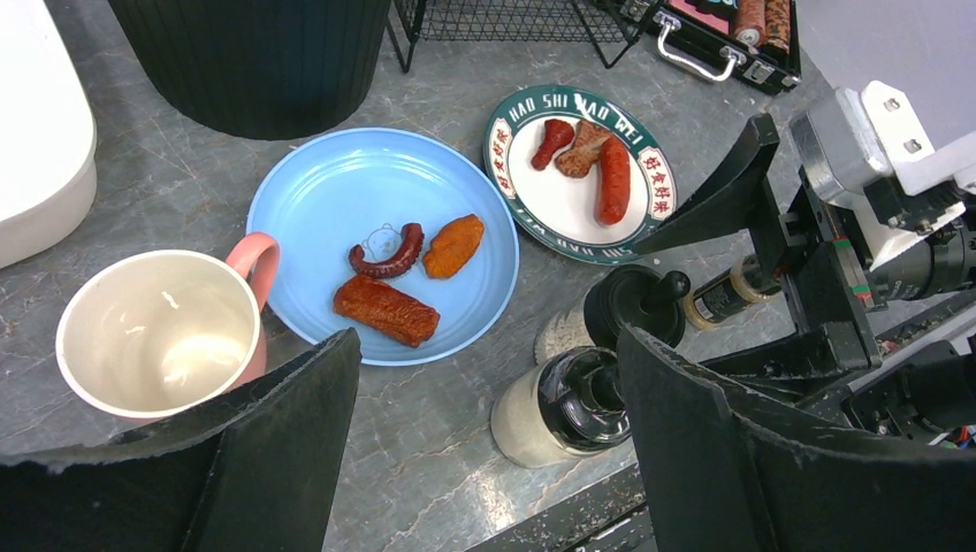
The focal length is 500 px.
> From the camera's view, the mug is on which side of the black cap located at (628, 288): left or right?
left
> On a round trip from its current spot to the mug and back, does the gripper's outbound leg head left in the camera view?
yes
